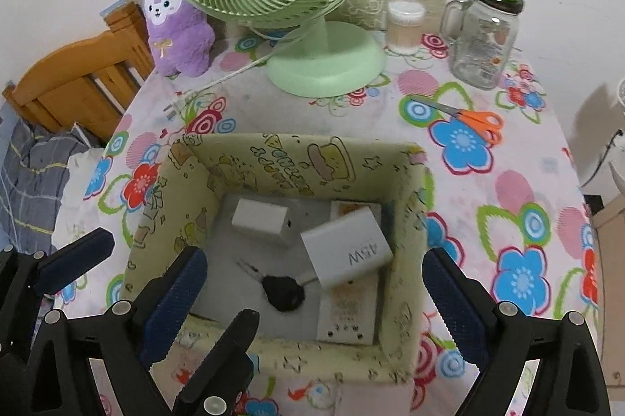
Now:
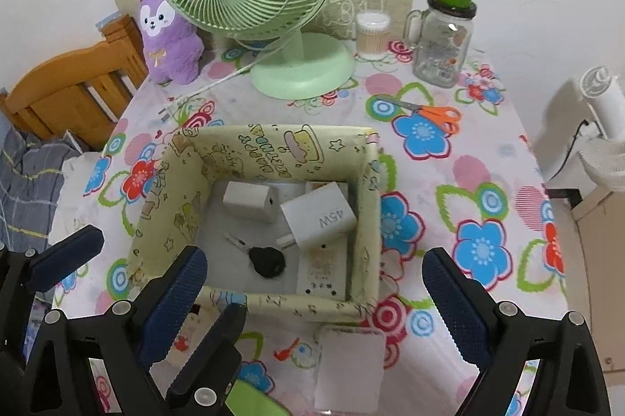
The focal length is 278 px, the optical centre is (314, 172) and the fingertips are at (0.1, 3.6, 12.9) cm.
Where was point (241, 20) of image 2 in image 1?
[254, 4]
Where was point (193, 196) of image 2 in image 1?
[197, 213]
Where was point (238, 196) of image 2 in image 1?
[251, 218]
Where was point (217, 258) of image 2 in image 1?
[225, 283]
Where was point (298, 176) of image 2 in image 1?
[322, 195]
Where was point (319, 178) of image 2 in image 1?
[347, 197]
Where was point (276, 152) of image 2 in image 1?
[297, 168]
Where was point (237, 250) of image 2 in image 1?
[248, 277]
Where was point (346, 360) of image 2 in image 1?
[368, 409]
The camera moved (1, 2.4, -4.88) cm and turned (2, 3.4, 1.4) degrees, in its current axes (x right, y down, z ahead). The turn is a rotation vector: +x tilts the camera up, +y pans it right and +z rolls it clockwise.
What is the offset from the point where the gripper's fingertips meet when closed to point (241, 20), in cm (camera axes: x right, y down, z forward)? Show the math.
In image 1: (254, 4)
Lens distortion: too large to triangulate
Depth by eye ≈ 26.5 cm
Right of the camera ≈ -8.0 cm
Down from the camera ≈ -16.8 cm
Offset = (right, down, depth) - fingertips = (-8.0, -16.8, 26.5) - (0.1, 3.6, 12.9) = (-8.1, -20.4, 13.6) cm
Between the fingers? no
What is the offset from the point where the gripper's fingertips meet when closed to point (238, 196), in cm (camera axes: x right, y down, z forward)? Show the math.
In image 1: (251, 218)
Lens distortion: small
With the camera's turn undone = (251, 218) rotated by (-2, -3.4, -1.4) degrees = (234, 231)
Disparity in y = 231 - 196 = 35 px
Pixels from centre = 231 - 172 = 59 px
Depth = (focal length * move down - pixels from centre * move ahead) / disparity = (278 * 2.4 - 59 * (-4.88)) / 35 = (667.2 - (-287.92)) / 35 = 955.12 / 35 = 27.3 cm
Right of the camera = (x - centre x) * depth / focal length = (238 - 314) * 27.3 / 278 = -7.5 cm
Down from the camera = (y - centre y) * depth / focal length = (196 - 172) * 27.3 / 278 = 2.4 cm
Offset = (right, down, depth) - fingertips = (-7.5, 2.4, 27.3) - (0.1, 3.6, 12.9) = (-7.6, -1.2, 14.4) cm
Between the fingers? no
